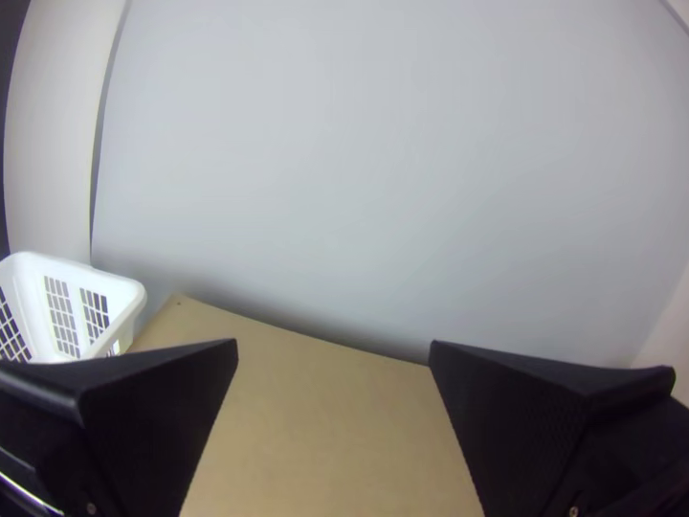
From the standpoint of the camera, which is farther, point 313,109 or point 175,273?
point 175,273

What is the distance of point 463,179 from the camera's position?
63.8 cm

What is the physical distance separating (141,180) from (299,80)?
44.6cm

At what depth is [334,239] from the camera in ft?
2.321

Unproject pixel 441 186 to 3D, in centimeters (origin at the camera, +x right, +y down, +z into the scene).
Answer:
(20.0, -14.8, 64.7)

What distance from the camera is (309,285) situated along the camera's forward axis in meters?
0.752

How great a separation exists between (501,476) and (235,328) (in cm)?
53.4

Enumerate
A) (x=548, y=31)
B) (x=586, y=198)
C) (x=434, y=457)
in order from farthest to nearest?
(x=586, y=198)
(x=548, y=31)
(x=434, y=457)

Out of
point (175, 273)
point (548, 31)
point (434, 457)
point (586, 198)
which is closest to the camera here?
point (434, 457)

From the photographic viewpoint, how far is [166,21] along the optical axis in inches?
20.82

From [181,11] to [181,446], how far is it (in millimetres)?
824

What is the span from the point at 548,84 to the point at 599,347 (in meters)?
0.785

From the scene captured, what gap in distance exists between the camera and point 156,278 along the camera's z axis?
777mm

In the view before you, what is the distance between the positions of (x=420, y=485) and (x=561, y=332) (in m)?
0.658

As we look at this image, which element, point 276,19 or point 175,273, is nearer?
point 276,19

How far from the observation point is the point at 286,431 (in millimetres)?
391

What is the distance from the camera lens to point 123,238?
0.741 m

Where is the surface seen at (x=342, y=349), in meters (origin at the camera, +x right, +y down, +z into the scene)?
(-0.004, 0.167, 0.587)

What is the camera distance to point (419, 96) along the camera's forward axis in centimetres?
58.2

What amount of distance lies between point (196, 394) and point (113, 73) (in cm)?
88.4

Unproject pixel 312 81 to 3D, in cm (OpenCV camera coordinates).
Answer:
(-6.0, -34.9, 58.5)

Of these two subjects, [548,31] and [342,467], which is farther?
[548,31]

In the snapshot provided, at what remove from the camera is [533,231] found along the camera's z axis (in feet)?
2.187
